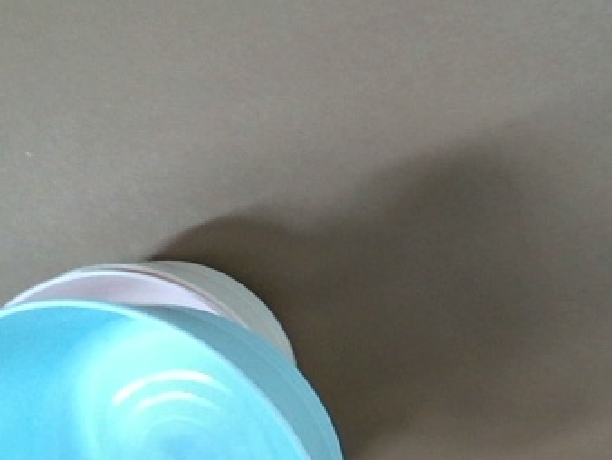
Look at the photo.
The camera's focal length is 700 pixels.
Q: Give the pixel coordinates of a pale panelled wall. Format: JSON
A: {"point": null}
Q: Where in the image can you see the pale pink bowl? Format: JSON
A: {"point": [114, 279]}
